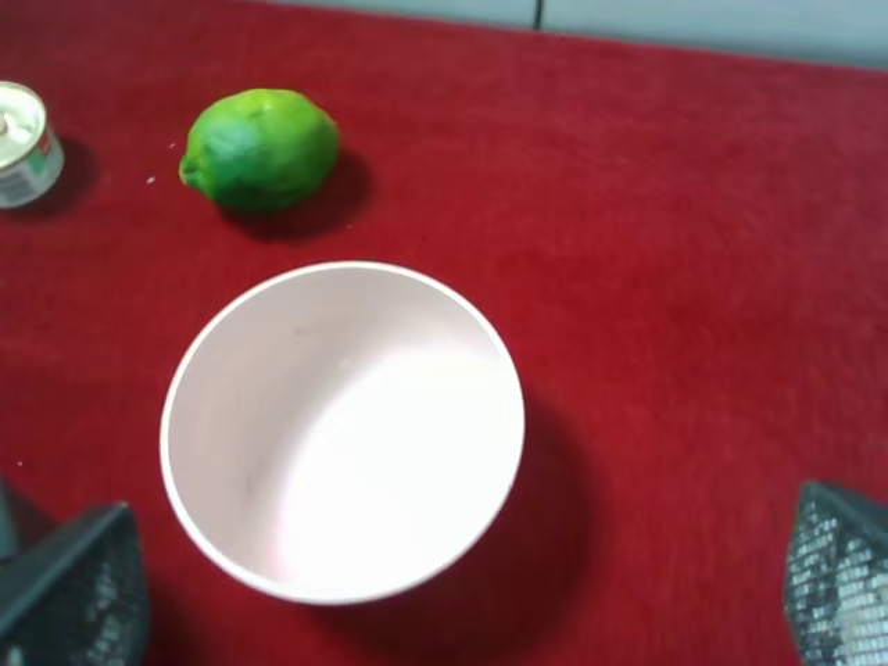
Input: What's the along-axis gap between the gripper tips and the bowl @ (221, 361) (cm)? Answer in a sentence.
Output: The gripper's remaining advance to be level with the bowl @ (221, 361) is 24.8 cm.
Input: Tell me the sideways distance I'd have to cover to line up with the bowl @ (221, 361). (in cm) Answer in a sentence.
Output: To be in line with the bowl @ (221, 361), the fingertips should slide 9.6 cm to the left.
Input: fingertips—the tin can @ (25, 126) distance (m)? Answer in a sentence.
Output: The tin can @ (25, 126) sits 0.430 m from the gripper's fingertips.
